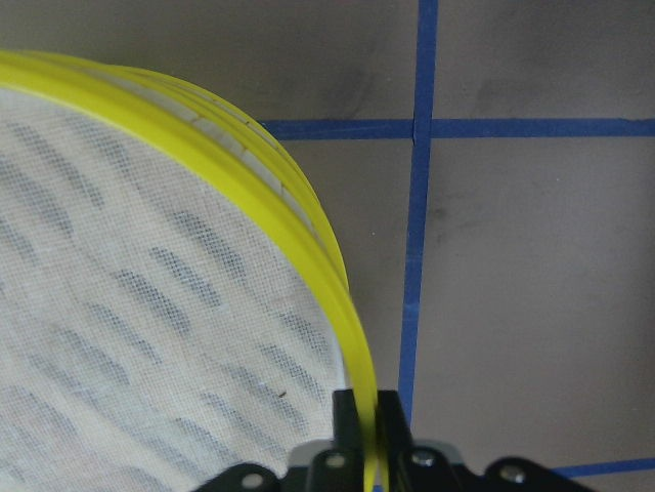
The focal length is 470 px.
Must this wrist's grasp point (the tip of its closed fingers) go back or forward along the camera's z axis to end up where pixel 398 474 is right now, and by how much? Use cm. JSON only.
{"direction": "back", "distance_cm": 4.6}

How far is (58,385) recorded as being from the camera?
180 millimetres

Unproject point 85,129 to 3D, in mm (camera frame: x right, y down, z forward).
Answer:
(-79, -36, 150)

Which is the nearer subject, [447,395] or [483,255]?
[483,255]

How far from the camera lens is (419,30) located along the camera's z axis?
9.31 inches

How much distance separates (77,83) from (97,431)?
13.6 centimetres

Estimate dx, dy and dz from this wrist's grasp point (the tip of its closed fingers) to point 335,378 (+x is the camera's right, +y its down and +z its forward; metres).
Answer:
(-0.010, -0.010, 0.014)

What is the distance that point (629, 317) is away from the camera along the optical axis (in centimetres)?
30.3

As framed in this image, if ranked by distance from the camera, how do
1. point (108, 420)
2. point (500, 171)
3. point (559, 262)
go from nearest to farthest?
point (108, 420)
point (500, 171)
point (559, 262)

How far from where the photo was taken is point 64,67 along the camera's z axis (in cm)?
12.1

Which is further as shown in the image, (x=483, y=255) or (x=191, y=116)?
(x=483, y=255)

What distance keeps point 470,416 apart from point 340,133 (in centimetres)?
20.2

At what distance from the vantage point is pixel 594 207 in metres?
0.277

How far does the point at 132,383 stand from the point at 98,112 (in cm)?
11.0

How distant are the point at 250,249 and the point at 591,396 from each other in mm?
275

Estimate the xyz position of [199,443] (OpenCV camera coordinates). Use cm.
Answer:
(-5.3, 8.0, 18.8)

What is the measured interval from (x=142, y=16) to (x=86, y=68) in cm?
11.5

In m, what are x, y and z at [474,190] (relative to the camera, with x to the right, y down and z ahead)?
(0.079, -0.029, 0.265)

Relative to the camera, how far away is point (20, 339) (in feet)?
0.568

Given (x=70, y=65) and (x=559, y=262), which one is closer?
(x=70, y=65)

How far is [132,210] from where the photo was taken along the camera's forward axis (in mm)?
162

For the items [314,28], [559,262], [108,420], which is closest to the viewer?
[108,420]

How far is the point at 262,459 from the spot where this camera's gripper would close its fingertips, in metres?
0.056

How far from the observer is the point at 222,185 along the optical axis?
4.86 inches

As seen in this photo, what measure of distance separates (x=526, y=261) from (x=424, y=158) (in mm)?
91

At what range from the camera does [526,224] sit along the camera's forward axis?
0.275 m

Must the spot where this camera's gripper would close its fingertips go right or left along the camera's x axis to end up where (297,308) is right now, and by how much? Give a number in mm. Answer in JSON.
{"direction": "left", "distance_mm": 24}
